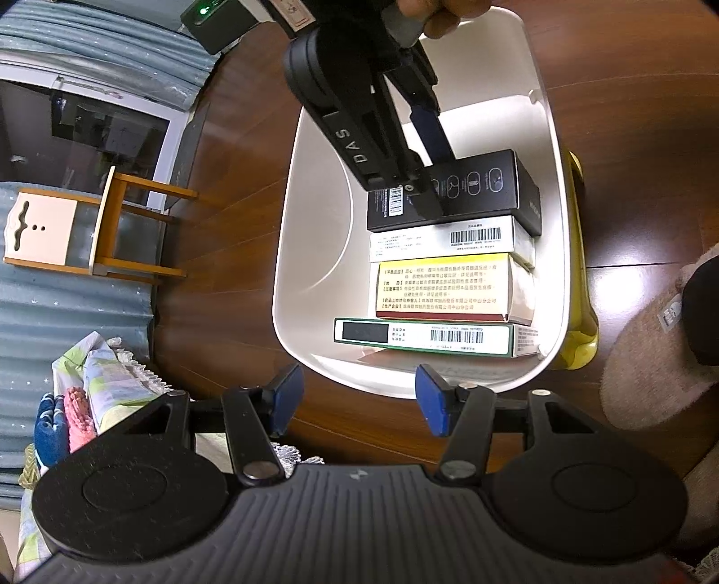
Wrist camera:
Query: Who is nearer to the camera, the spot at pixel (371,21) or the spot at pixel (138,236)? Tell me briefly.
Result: Looks like the spot at pixel (371,21).
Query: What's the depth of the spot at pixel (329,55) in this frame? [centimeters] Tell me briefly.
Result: 10.5 centimeters from the camera.
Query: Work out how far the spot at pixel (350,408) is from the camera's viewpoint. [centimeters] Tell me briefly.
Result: 57.6 centimeters, roughly.
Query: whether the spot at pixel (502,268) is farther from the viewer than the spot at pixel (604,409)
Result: No
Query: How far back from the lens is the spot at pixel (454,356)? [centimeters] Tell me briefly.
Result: Looks like 20.5 centimeters.
